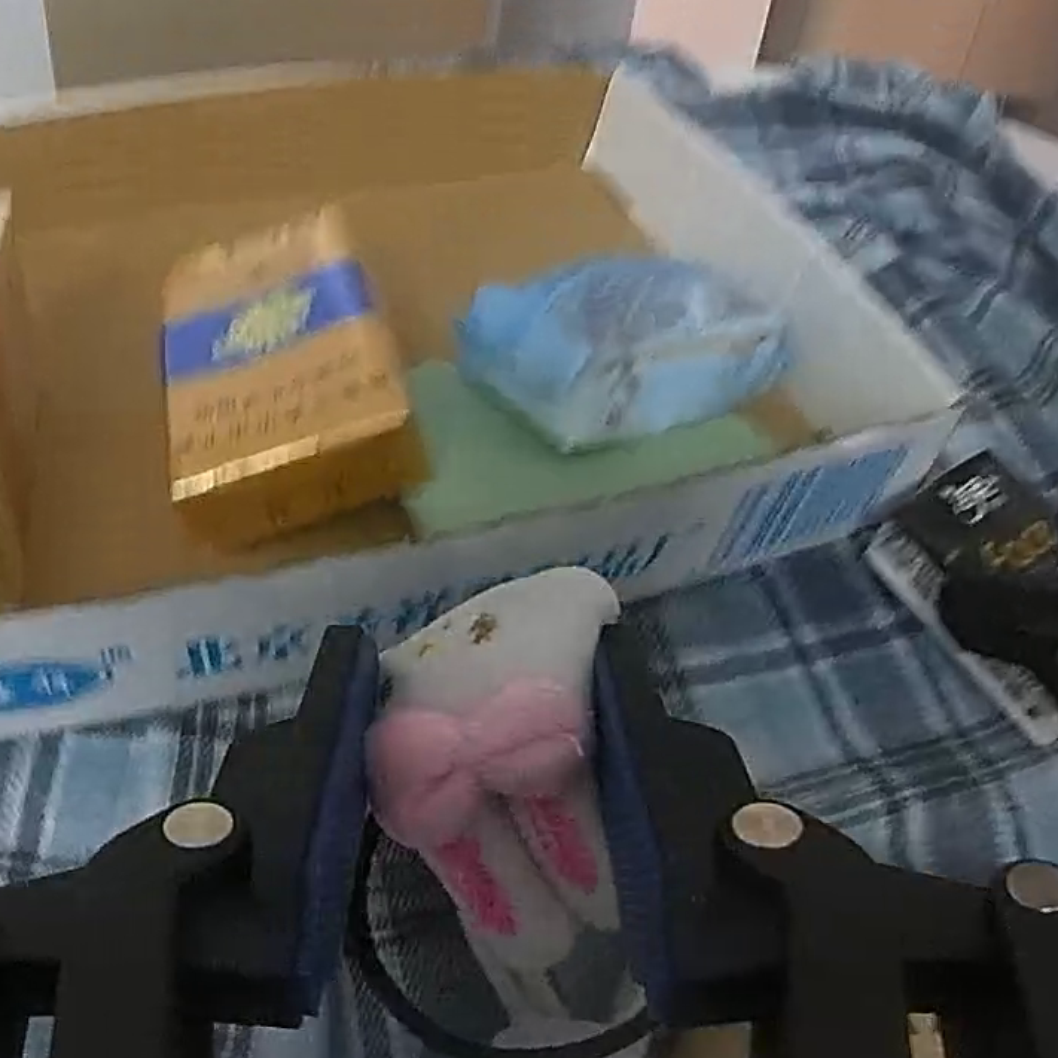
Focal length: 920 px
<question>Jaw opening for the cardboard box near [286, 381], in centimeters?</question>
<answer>5.0</answer>
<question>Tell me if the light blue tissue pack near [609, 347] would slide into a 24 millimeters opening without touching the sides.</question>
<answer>no</answer>
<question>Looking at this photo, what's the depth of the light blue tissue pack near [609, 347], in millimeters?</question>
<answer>200</answer>
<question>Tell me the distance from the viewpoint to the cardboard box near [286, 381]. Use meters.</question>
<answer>0.185</answer>
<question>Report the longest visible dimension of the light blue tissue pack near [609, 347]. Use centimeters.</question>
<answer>7.8</answer>
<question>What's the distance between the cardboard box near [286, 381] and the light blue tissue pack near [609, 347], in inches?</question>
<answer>2.8</answer>
